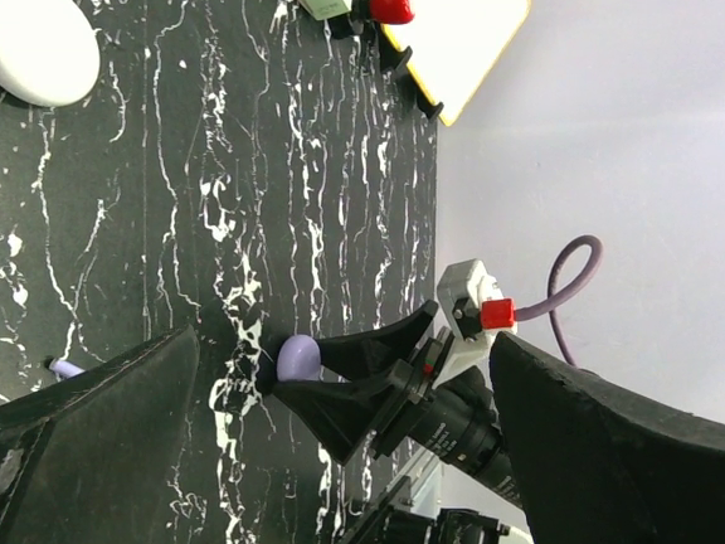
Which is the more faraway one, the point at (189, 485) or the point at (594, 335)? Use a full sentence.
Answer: Of the point at (189, 485) and the point at (594, 335), the one farther from the camera is the point at (594, 335).
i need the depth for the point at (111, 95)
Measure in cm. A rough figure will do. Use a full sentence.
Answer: In this image, the depth of the point at (111, 95) is roughly 24 cm.
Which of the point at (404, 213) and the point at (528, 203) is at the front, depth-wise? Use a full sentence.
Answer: Of the point at (528, 203) and the point at (404, 213), the one nearer the lens is the point at (404, 213).
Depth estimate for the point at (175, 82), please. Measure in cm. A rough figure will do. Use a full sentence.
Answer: The camera is separated from the point at (175, 82) by 28 cm.
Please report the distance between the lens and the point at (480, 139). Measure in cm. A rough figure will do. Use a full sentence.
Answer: The distance between the lens and the point at (480, 139) is 80 cm.
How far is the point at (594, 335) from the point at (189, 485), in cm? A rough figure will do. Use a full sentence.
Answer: In the real scene, the point at (594, 335) and the point at (189, 485) are separated by 64 cm, point to point.
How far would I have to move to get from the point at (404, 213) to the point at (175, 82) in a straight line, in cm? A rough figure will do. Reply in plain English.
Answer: Straight-line distance, the point at (404, 213) to the point at (175, 82): 42 cm.
